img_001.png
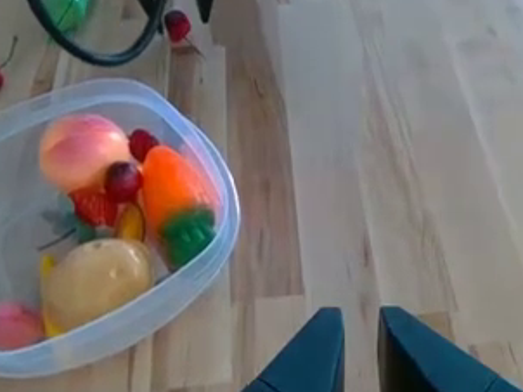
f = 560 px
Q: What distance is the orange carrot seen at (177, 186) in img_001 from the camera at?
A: 330 mm.
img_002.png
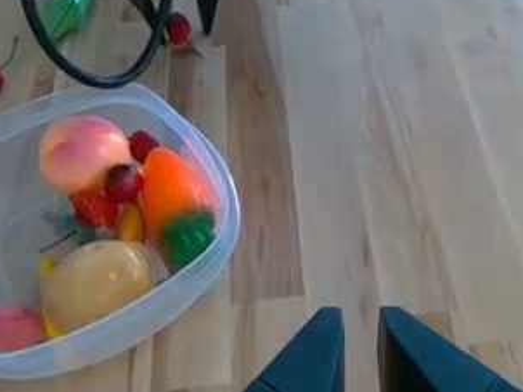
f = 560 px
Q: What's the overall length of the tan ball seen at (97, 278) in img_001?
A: 58 mm.
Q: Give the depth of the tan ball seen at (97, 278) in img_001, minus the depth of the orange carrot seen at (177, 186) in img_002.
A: -45 mm.
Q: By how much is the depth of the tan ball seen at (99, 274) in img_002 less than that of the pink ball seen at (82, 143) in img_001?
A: 47 mm.
